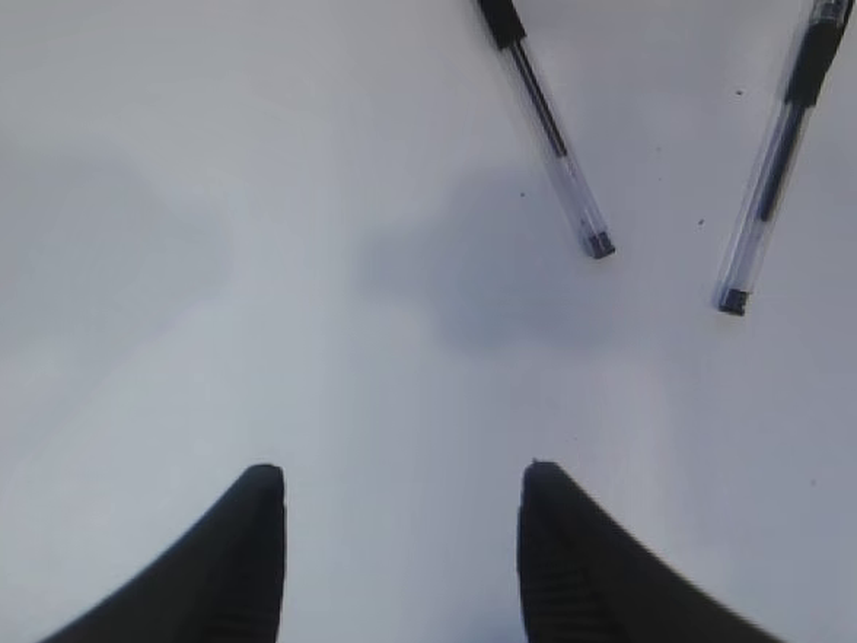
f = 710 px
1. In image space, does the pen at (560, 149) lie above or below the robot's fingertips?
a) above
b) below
a) above
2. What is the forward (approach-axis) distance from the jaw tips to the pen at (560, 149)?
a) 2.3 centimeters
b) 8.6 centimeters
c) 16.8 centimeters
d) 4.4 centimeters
c) 16.8 centimeters
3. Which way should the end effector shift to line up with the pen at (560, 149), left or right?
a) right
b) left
a) right
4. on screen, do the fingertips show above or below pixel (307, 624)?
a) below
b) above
b) above
